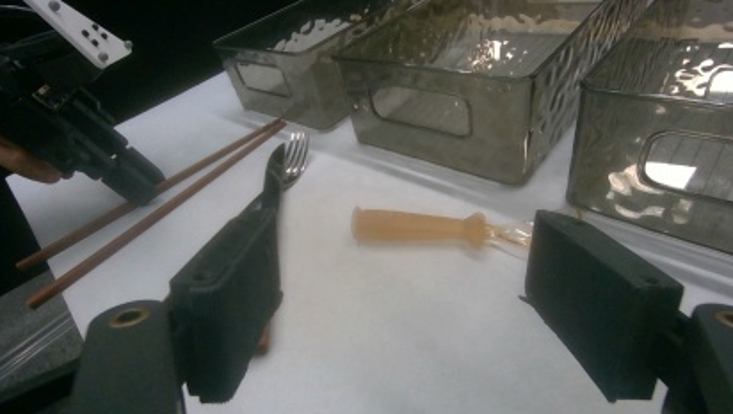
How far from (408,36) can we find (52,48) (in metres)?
0.27

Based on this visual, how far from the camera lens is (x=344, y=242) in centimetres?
25.1

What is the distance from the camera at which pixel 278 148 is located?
34.2cm

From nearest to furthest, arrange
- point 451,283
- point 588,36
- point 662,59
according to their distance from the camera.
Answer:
point 451,283
point 588,36
point 662,59

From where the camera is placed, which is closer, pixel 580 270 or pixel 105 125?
pixel 580 270

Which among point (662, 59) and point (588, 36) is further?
point (662, 59)

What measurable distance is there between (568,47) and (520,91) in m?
0.05

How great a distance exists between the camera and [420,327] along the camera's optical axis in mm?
194

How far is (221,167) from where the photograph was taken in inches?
13.74

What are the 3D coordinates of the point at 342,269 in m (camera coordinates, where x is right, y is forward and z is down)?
(-0.014, 0.234, 0.038)

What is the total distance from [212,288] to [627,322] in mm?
73

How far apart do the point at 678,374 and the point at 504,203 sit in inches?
7.37

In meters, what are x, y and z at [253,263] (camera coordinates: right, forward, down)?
(-0.023, 0.079, 0.012)

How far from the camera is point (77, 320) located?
0.25 meters

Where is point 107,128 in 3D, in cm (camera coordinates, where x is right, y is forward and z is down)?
(-21.6, 32.0, -6.5)

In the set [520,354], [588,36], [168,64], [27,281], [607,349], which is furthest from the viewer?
[27,281]

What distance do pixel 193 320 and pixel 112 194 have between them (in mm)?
364

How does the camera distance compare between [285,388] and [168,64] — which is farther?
[168,64]

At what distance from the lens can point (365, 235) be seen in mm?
242

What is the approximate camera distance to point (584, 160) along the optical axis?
0.20 metres

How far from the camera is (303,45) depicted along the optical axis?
486mm

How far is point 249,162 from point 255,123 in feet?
0.25

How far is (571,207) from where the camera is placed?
0.757ft
